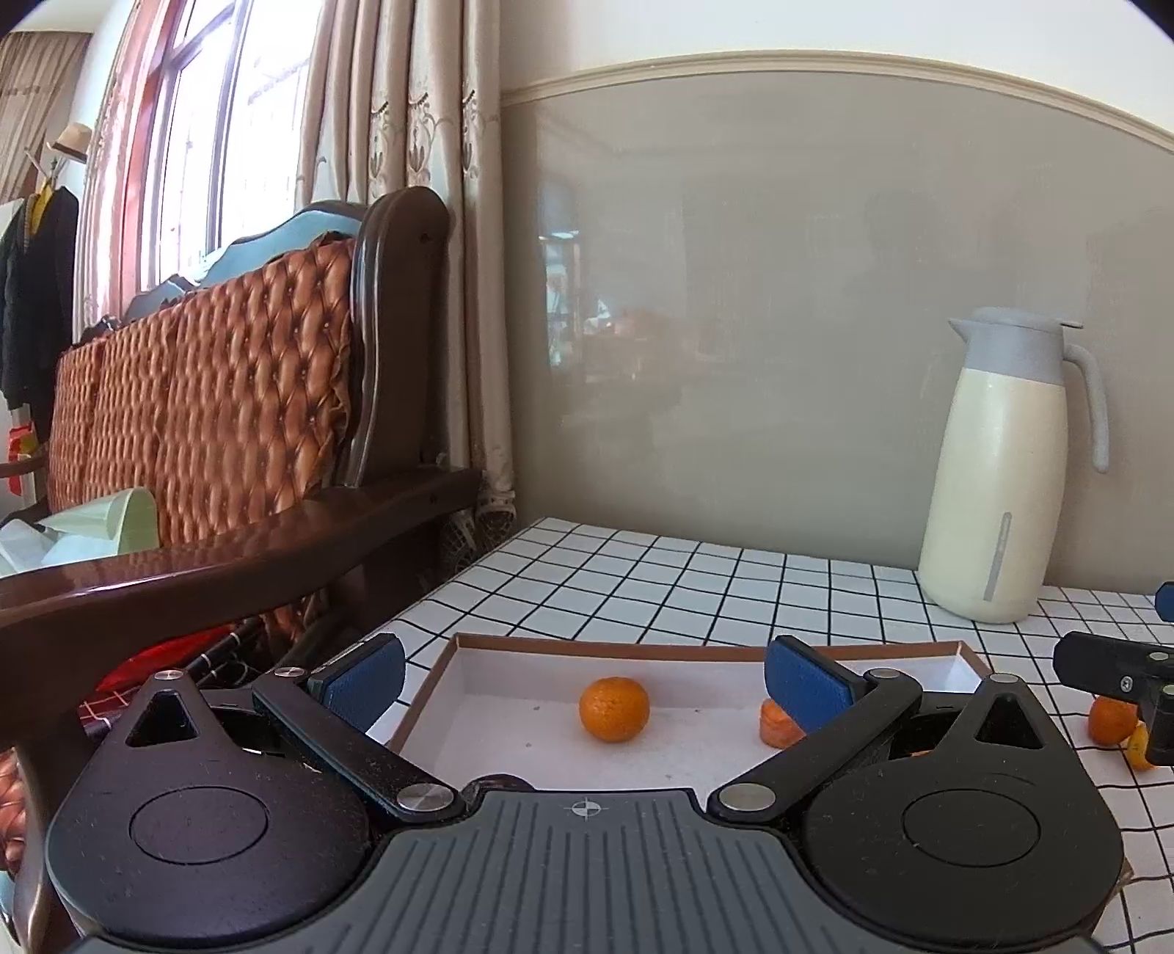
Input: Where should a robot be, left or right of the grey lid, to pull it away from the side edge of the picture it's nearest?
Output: left
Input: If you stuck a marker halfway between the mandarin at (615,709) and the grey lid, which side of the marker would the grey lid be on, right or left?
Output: right
